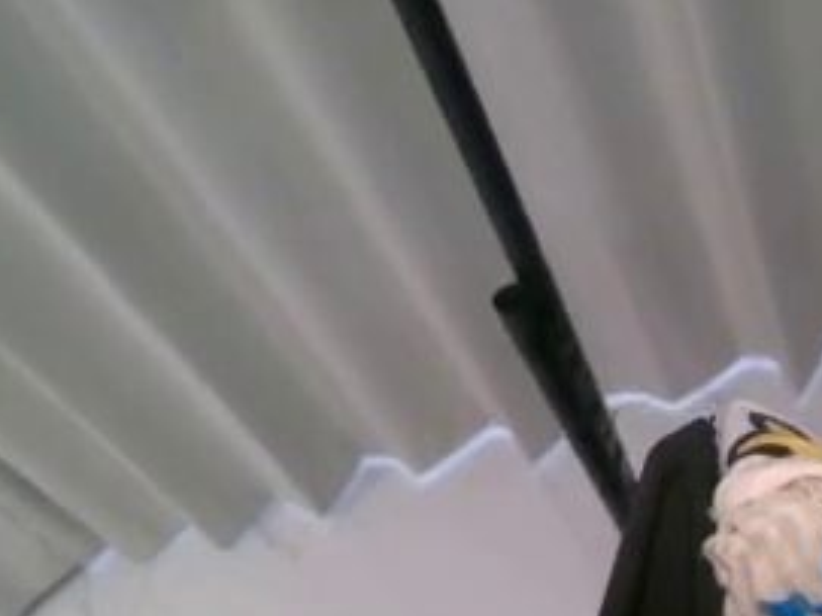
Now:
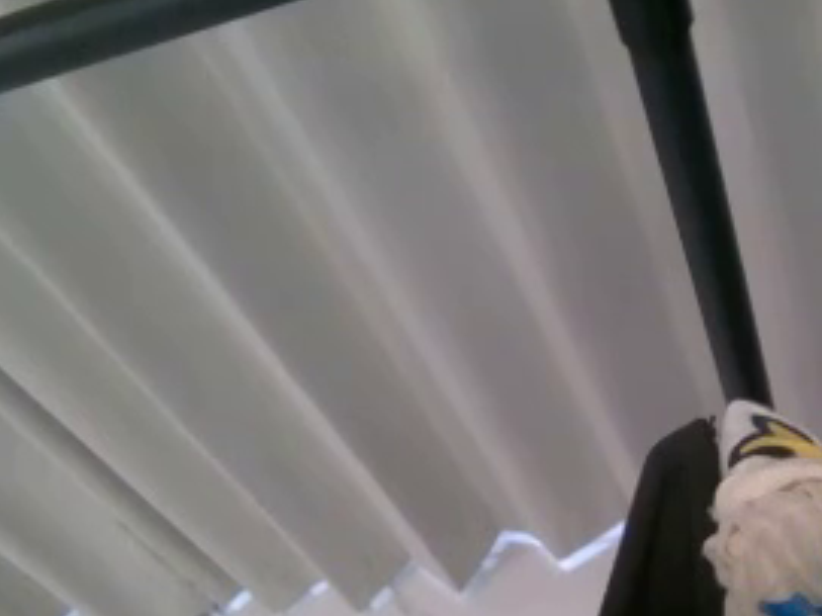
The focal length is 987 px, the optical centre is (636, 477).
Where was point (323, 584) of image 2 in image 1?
[189, 529]
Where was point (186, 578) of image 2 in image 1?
[49, 538]
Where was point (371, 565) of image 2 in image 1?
[236, 505]
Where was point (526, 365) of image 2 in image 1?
[360, 272]
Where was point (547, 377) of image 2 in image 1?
[383, 283]
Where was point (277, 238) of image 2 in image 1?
[91, 150]
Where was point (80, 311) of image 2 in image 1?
out of view
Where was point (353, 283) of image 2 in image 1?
[175, 196]
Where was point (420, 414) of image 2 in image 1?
[262, 335]
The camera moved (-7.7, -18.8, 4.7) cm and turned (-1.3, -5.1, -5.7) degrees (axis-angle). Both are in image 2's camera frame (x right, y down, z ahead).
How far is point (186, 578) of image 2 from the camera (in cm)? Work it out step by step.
Match in image 1: (49, 538)
Lens distortion: too large to triangulate
Depth by eye ~ 158.8 cm
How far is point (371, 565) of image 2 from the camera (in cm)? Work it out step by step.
Match in image 1: (236, 505)
Lens distortion: small
With the camera's turn undone = (236, 505) rotated by (1.3, 5.1, 5.7) degrees = (335, 448)
Shift in y = 448 - 565 = -117 px
Pixels from centre = 448 - 477 = -29 px
Depth = (focal length * move down - pixels from centre * move ahead) / shift = (987 * (-18.8) - (-29) * 4.7) / (-117) = (-18555.6 - (-136.3)) / (-117) = -18419.3 / (-117) = 157.4 cm
